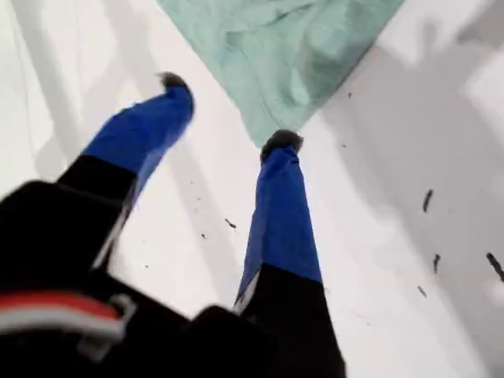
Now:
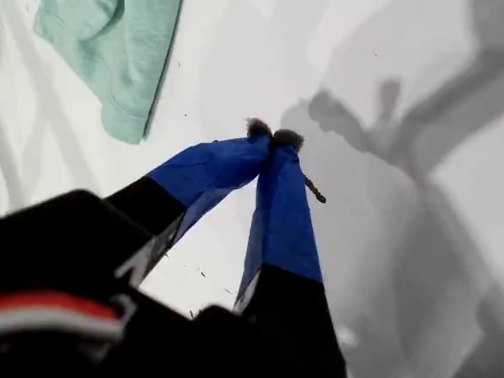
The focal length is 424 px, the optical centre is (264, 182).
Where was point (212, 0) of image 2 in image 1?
[422, 48]
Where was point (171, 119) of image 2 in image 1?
[324, 141]
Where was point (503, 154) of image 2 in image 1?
out of view
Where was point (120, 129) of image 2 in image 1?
[260, 134]
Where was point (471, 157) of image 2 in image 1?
out of view
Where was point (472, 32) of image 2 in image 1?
out of view
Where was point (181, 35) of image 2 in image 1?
[365, 68]
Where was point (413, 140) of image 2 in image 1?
out of view
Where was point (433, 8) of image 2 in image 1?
out of view
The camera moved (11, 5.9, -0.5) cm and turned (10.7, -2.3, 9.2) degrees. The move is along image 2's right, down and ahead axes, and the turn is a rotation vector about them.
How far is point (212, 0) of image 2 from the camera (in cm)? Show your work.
In image 1: (422, 48)
Lens distortion: small
With the camera's turn undone = (422, 48) rotated by (-10.7, 2.3, -9.2) degrees = (417, 106)
Parallax in x = 417 - 212 = 205 px
Pixels from centre = 417 - 264 = 153 px
Depth = (focal length * move right - pixels from centre * move ahead) / parallax = (424 * 11 - 153 * (-0.5)) / 205 = (4664 - (-76.5)) / 205 = 4740.5 / 205 = 23.1 cm
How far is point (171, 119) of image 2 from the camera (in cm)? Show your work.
In image 1: (324, 141)
Lens distortion: small
With the camera's turn undone = (324, 141) rotated by (-10.7, 2.3, -9.2) degrees = (340, 210)
Parallax in x = 340 - 171 = 169 px
Pixels from centre = 340 - 264 = 76 px
Depth = (focal length * move right - pixels from centre * move ahead) / parallax = (424 * 11 - 76 * (-0.5)) / 169 = (4664 - (-38)) / 169 = 4702 / 169 = 27.8 cm
